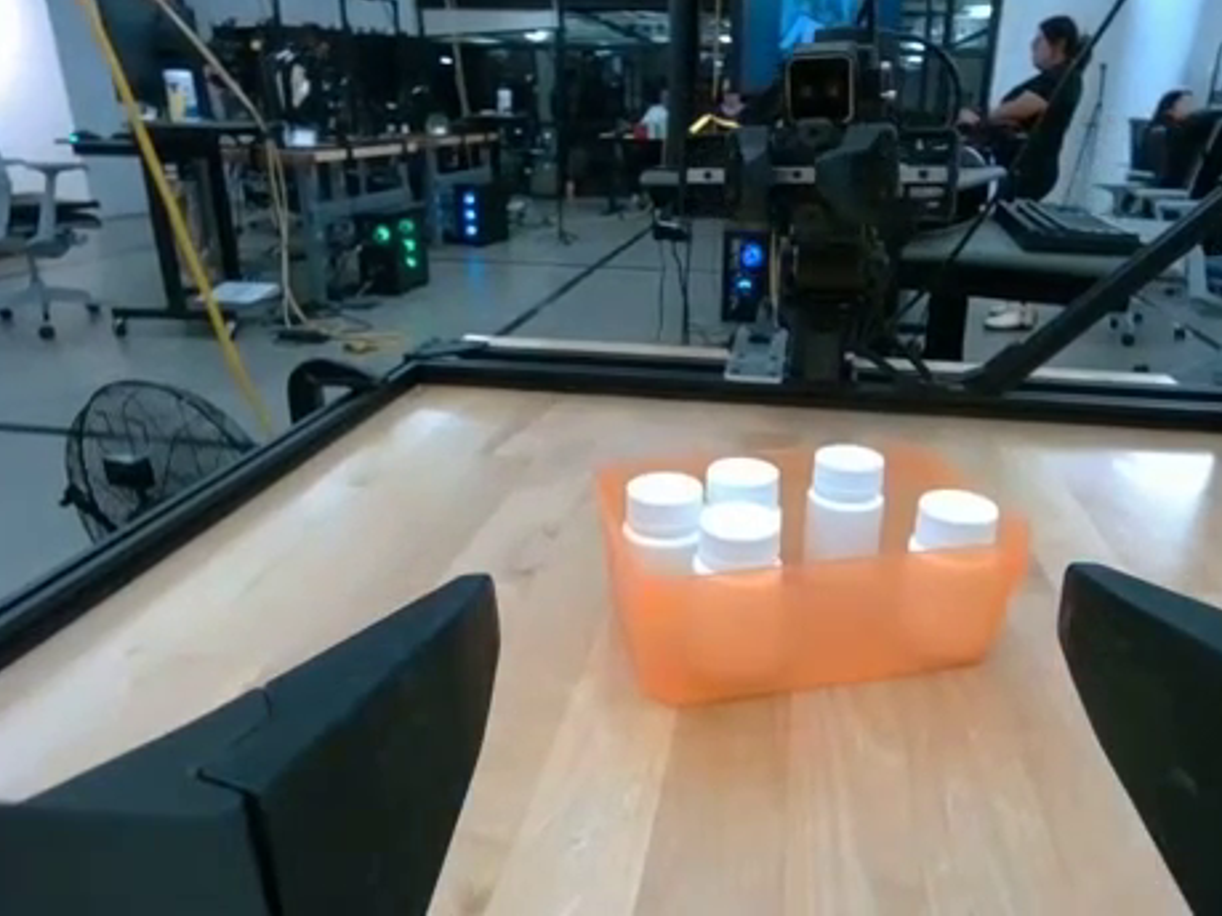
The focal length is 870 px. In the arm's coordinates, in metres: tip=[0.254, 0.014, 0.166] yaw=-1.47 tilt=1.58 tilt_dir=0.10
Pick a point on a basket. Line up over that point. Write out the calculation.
Basket: pixel (797, 635)
Spot straight below the gripper: below the picture
Offset right in the picture ≈ 0.037 m
Offset up in the picture ≈ 0.220 m
Picture right, in the arm's axes = (cos(yaw), sin(yaw)) = (cos(-1.47), sin(-1.47)) = (0.101, -0.995)
Picture up, in the arm's axes = (-sin(yaw), cos(yaw)) = (0.995, 0.101)
Move = offset right · picture right + offset up · picture up = 0.037 · (0.101, -0.995) + 0.220 · (0.995, 0.101) = (0.223, -0.015) m
Goal = tip + move = (0.254, 0.014) + (0.223, -0.015) = (0.477, -0.001) m
Distance to move = √(0.223² + (-0.015)²) = 0.224 m
Lined up already (within 0.02 m)? 0.224 ≥ 0.02, so no
